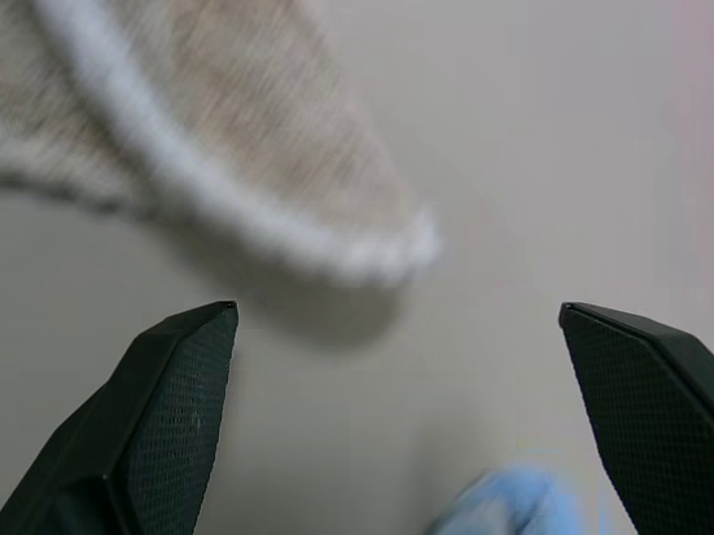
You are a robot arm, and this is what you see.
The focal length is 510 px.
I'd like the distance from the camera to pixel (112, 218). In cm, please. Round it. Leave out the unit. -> 10
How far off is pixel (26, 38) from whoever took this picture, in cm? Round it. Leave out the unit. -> 9
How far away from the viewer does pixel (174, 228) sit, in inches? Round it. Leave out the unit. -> 4
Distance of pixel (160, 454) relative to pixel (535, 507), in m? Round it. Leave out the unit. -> 0.14
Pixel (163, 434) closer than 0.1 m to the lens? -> Yes
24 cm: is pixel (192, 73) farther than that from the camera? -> No
